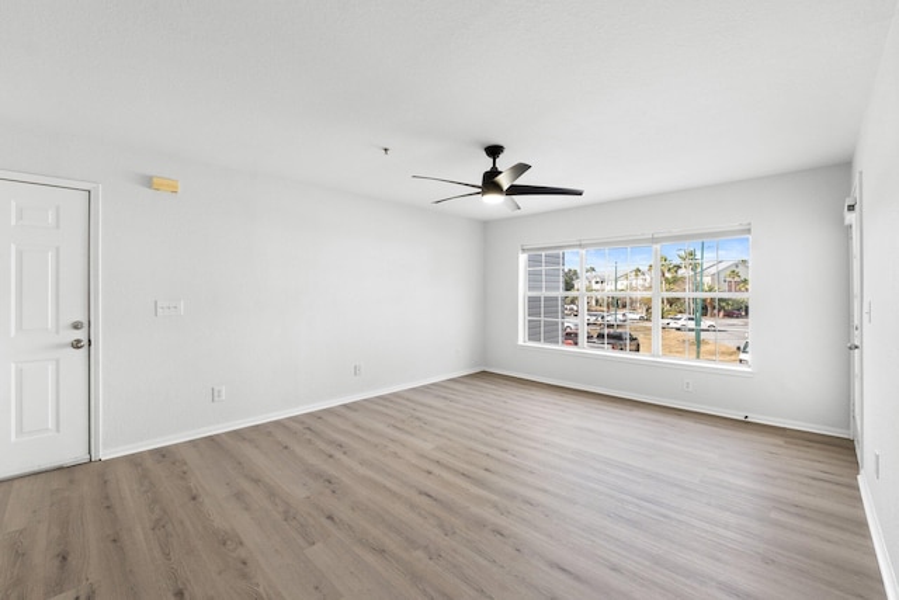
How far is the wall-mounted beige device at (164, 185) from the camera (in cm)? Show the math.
Opposite edges: (149, 182), (179, 187)
True size: about 25.8 cm
Size in pixels = sqrt((179 - 149)^2 + (187 - 182)^2) = 30 px
Focal length: about 400 px
Distance from the camera = focal length * true size / size in pixels = 400 * 25.8 / 30 = 344.0 cm
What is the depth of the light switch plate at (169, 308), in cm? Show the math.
Opposite edges: (155, 308), (184, 308)
True size: about 25.7 cm
Size in pixels = 184 - 155 = 29 px
Distance from the camera = focal length * true size / size in pixels = 400 * 25.7 / 29 = 354.5 cm
